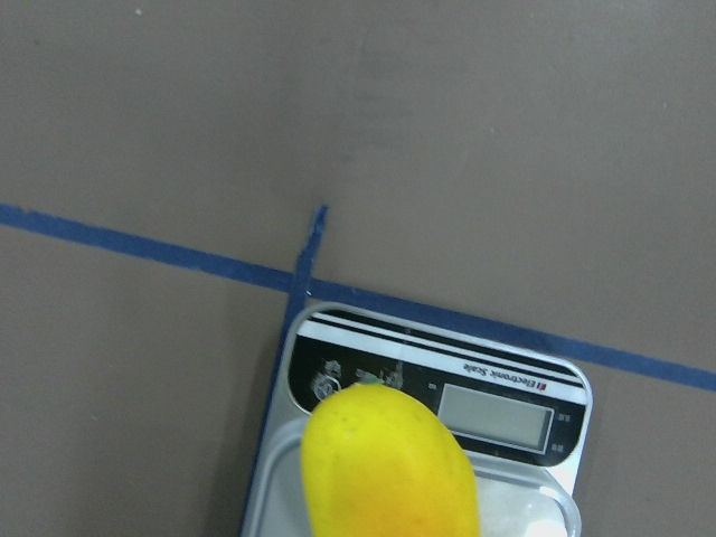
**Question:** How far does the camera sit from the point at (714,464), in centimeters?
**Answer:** The depth is 26.4 cm.

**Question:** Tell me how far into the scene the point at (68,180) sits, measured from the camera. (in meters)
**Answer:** I'd estimate 0.243 m.

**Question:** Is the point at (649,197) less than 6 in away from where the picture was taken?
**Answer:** nope

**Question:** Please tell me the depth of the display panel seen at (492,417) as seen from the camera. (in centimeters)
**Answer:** 23.3 cm or so.

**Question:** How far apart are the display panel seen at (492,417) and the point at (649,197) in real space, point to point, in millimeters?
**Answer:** They're about 139 mm apart.

